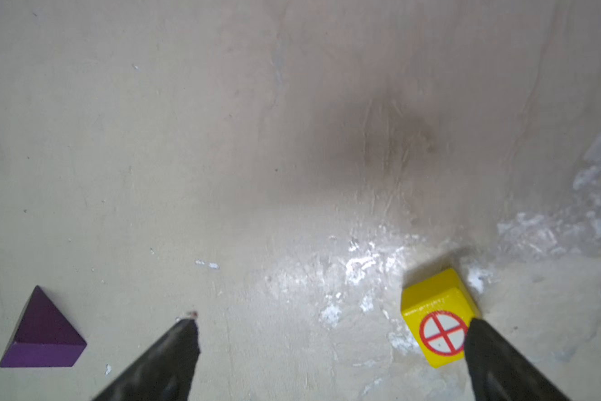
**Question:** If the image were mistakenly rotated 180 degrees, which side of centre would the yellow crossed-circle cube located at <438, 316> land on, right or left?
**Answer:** left

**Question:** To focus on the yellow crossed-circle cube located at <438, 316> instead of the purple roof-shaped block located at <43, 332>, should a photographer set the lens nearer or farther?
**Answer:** nearer

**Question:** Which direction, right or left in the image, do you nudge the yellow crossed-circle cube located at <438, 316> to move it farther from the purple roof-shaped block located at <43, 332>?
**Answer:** right

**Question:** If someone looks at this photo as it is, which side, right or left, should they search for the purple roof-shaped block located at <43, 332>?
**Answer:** left

